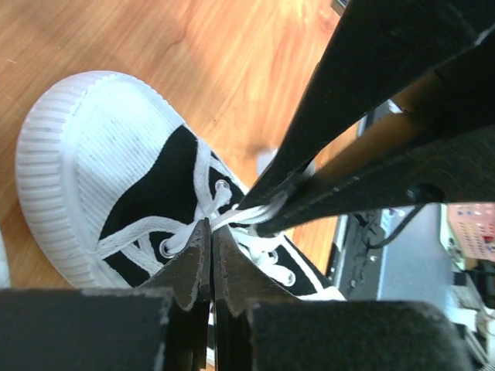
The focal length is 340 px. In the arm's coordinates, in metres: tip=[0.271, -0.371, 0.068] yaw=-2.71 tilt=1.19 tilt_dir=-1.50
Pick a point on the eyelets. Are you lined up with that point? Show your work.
Eyelets: pixel (166, 248)
Spot straight below the gripper: (143, 230)
Gap right in the picture ≈ -0.011 m (measured in the arm's xy plane; from this camera angle, the point appears right of the landing spot)
Gap up in the picture ≈ -0.009 m
Picture right, in the arm's axes = (cos(yaw), sin(yaw)) = (cos(-2.71), sin(-2.71)) = (-0.908, -0.418)
Picture up, in the arm's axes = (-sin(yaw), cos(yaw)) = (0.418, -0.908)
Move = gap right · picture right + gap up · picture up = -0.011 · (-0.908, -0.418) + (-0.009) · (0.418, -0.908) = (0.006, 0.013) m
Goal = tip + move = (0.271, -0.371) + (0.006, 0.013) = (0.277, -0.358) m
Distance to move = √(0.006² + 0.013²) = 0.014 m
Lined up (within 0.02 m)? 0.014 < 0.02, so yes
